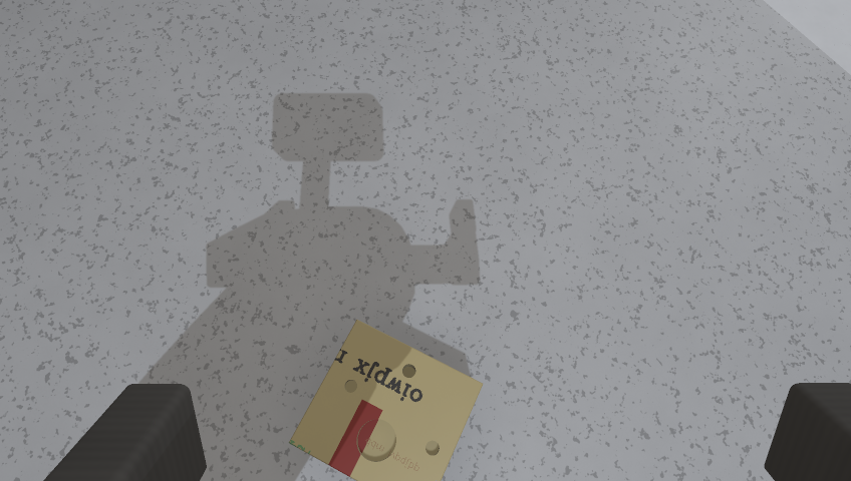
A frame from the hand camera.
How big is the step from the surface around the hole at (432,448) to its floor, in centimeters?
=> 0.5
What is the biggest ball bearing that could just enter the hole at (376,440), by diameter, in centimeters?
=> 2.1
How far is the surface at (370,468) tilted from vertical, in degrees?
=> 90
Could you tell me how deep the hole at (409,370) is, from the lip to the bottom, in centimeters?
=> 1.4
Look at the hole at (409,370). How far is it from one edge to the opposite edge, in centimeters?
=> 0.7
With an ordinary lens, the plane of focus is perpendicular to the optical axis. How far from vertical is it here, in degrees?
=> 70
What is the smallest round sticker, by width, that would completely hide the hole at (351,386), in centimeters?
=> 0.7
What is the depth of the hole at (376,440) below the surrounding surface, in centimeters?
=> 0.5
